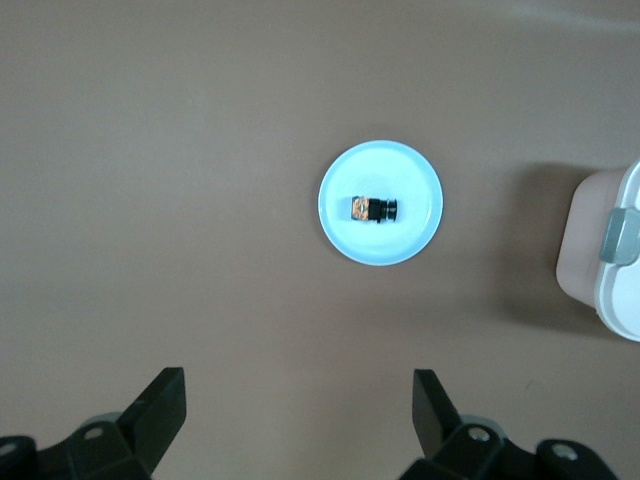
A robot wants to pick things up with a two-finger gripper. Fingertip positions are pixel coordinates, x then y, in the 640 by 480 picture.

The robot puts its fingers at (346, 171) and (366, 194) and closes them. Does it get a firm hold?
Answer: No

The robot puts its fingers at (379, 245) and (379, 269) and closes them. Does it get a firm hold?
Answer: Yes

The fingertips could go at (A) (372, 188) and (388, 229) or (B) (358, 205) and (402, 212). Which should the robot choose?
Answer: A

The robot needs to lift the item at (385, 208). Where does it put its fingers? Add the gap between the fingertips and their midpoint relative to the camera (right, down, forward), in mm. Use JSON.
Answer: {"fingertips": [[370, 228], [374, 192]], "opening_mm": 55, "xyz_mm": [75, -52, 592]}

